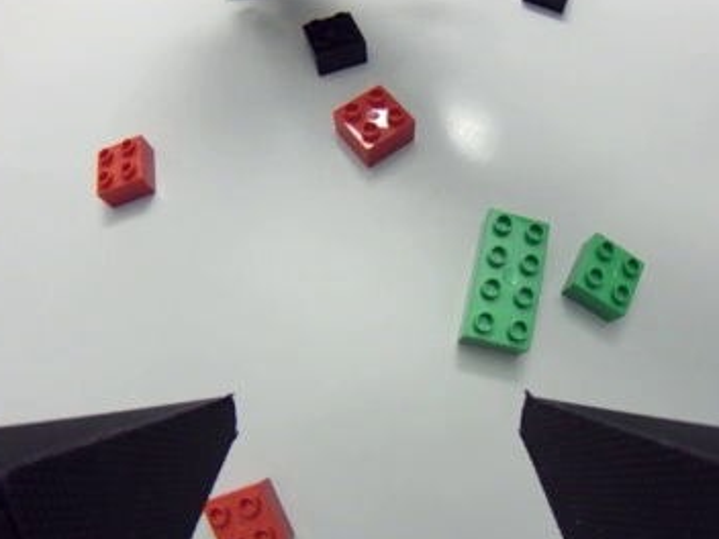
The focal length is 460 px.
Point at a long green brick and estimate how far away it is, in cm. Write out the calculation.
Pixel: (499, 323)
Edges: (472, 274), (540, 288)
Size in pixels = sqrt((540 - 472)**2 + (288 - 274)**2) = 69 px
True size ~ 3.2 cm
Depth = focal length * true size / size in pixels = 460 * 3.2 / 69 = 21.3 cm
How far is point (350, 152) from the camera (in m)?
0.246
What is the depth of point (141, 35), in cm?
28.1
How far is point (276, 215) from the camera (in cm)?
23.8
